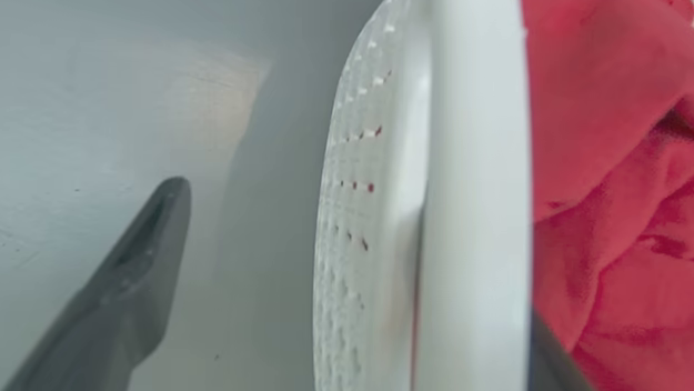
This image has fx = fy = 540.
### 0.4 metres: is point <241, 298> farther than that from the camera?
no

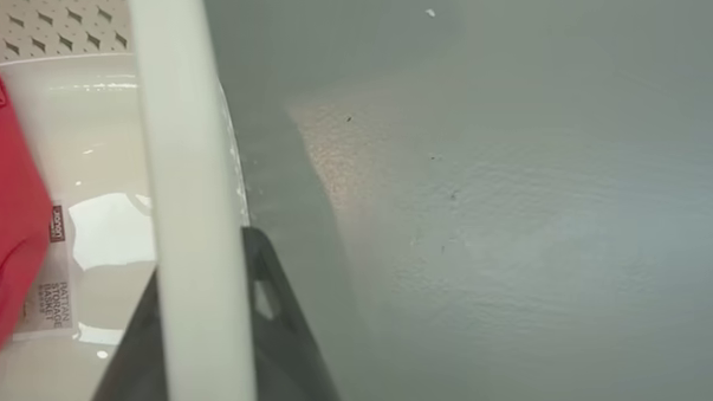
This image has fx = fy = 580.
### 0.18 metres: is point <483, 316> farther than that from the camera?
yes

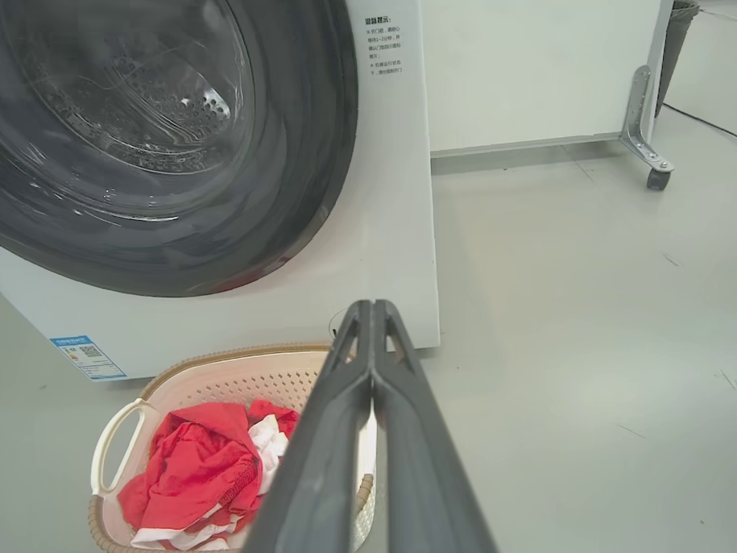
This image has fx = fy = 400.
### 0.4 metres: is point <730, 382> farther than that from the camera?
yes

